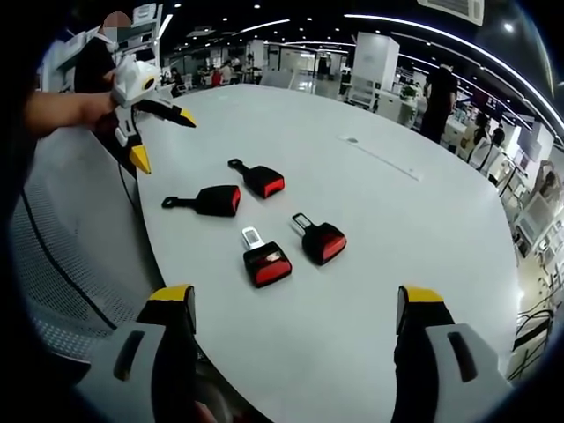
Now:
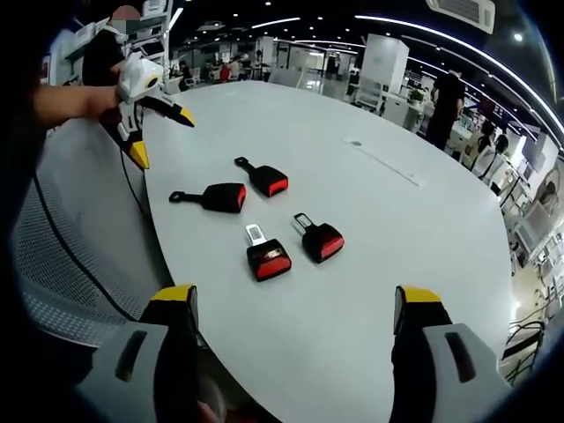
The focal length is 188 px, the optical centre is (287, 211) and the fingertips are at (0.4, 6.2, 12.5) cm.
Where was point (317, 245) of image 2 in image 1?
[318, 246]
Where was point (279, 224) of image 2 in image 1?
[277, 226]
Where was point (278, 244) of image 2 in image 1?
[276, 247]
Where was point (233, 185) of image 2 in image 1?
[226, 187]
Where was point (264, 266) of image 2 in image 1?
[263, 271]
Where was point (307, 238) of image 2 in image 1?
[307, 239]
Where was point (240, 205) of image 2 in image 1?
[234, 208]
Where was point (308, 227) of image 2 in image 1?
[308, 228]
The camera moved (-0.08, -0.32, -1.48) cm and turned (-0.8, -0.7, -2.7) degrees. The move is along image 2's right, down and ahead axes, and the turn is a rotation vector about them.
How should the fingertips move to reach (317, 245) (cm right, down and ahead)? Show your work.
Match in image 1: (318, 246)
Lens distortion: small
Corrected for the turn = (318, 246) rotated by (0.8, 0.7, 2.7) degrees = (319, 245)
Parallax in x = 319 - 317 = 2 px, too small to triangulate
Estimated depth ≈ 26.8 cm
Right of the camera ≈ 4.4 cm
Down from the camera ≈ 5.0 cm
From the fingertips = (right, down, depth) - fingertips = (4.4, 5.0, 26.8) - (0.4, 6.2, 12.5) = (4.0, -1.2, 14.3) cm
Between the fingers? no
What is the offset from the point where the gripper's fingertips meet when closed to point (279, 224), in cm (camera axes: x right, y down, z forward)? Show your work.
Match in image 1: (277, 226)
Lens distortion: small
Corrected for the turn = (277, 226) rotated by (0.8, 0.7, 2.7) degrees = (279, 223)
Parallax in y = 223 - 224 = -1 px, too small to triangulate
Estimated depth ≈ 32.5 cm
Right of the camera = (x - centre x) · depth / focal length = (279 - 287) · 32.5 / 188 = -1.4 cm
Down from the camera = (y - centre y) · depth / focal length = (224 - 211) · 32.5 / 188 = 2.2 cm
From the fingertips = (right, down, depth) - fingertips = (-1.4, 2.2, 32.5) - (0.4, 6.2, 12.5) = (-1.8, -4.0, 20.0) cm
Between the fingers? no
